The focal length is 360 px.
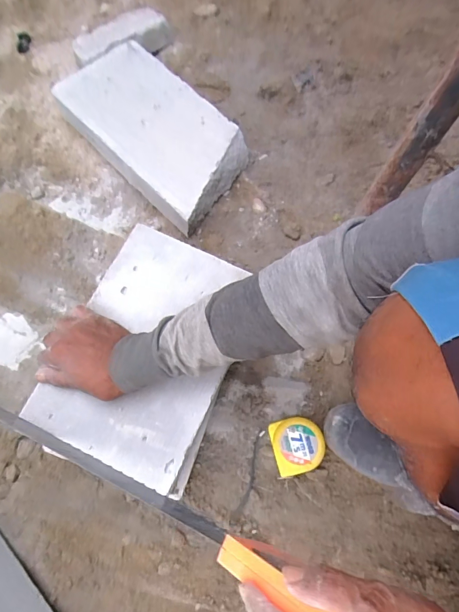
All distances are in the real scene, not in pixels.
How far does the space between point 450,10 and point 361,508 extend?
43.59 inches

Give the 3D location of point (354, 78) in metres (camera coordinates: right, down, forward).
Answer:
(0.278, -0.507, 0.810)

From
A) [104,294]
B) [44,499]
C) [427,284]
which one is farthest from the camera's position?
[44,499]

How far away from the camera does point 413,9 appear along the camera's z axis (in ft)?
2.856

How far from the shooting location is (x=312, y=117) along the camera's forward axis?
76.9 centimetres

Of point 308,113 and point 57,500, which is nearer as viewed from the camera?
point 57,500

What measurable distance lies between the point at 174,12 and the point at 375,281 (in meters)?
1.036

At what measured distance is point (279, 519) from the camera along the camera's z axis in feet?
1.701

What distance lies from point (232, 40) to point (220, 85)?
162 millimetres

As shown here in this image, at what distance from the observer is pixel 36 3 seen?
0.931 meters

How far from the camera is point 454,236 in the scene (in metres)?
0.216

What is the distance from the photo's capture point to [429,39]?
32.78 inches

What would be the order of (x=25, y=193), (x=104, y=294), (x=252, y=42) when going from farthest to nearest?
1. (x=252, y=42)
2. (x=25, y=193)
3. (x=104, y=294)

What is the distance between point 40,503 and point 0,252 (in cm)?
42.5

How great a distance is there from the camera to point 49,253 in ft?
2.167

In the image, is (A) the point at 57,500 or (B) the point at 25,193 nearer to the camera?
(A) the point at 57,500

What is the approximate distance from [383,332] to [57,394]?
1.276 feet

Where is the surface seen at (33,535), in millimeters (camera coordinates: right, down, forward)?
(-277, 325, 515)

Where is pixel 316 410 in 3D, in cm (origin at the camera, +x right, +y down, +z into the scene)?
(13.5, 16.2, 56.6)

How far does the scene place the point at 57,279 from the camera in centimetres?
64.1

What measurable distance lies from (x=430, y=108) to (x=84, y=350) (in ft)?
1.530

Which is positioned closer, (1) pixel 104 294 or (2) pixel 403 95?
(1) pixel 104 294

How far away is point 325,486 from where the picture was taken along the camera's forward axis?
534 mm
